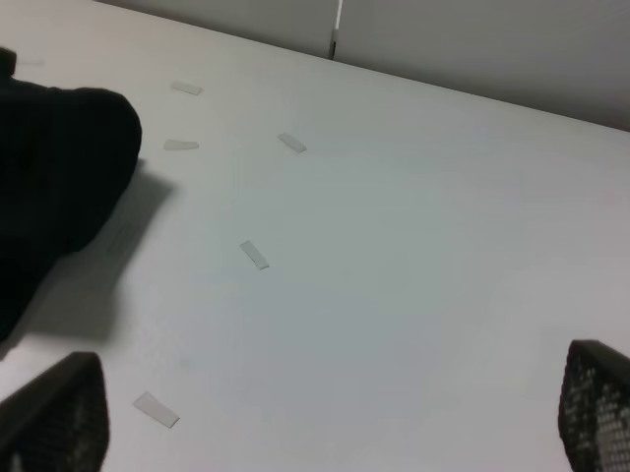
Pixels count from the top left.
Measure the straight-line distance from the spot at pixel (225, 128) to the spot at pixel (19, 299). I need it in centimeters.
25.7 cm
Find the distance between the spot at pixel (19, 299) and the camera. I need it in centimeters.
36.9 cm
which one is more distant the spot at pixel (390, 229) or the spot at pixel (104, 70)
The spot at pixel (104, 70)
Judging by depth only, is the spot at pixel (156, 210) nearer to the viewer than the spot at pixel (454, 142)? Answer yes or no.
Yes
What's the range from the camera to the spot at pixel (225, 128), in centimeters?
56.2 cm
If I'm looking through this camera, how far away is the spot at pixel (430, 434), in centimeters?
36.4 cm
